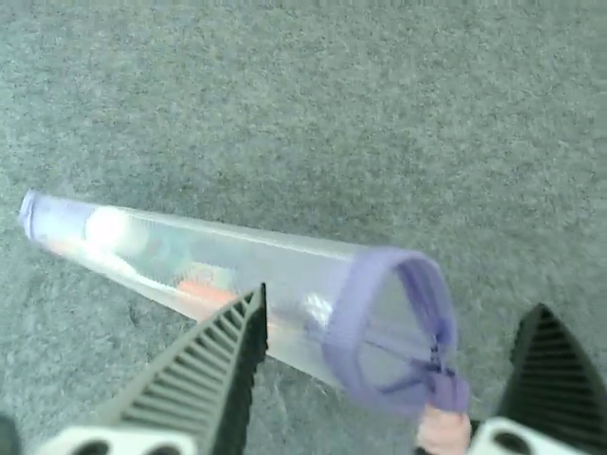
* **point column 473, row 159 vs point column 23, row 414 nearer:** Point column 23, row 414.
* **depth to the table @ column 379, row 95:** 382 mm.
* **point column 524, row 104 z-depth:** 410 mm.
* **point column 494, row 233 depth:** 373 mm.
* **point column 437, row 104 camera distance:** 392 mm.
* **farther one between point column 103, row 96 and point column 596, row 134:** Point column 596, row 134.
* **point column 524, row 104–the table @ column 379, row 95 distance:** 145 mm.
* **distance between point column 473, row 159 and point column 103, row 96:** 314 mm.
